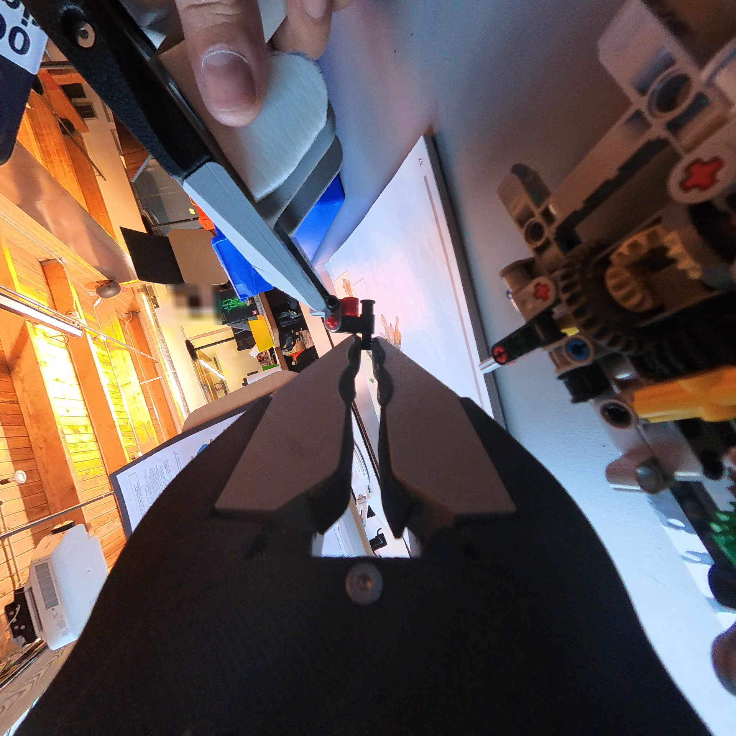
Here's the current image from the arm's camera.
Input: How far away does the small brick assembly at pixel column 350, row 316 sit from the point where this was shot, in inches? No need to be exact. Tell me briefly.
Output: Depth: 6 inches.
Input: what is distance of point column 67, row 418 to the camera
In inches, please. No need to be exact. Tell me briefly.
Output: Close to 163 inches.
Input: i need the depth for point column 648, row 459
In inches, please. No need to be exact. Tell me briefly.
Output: Estimated at 3 inches.
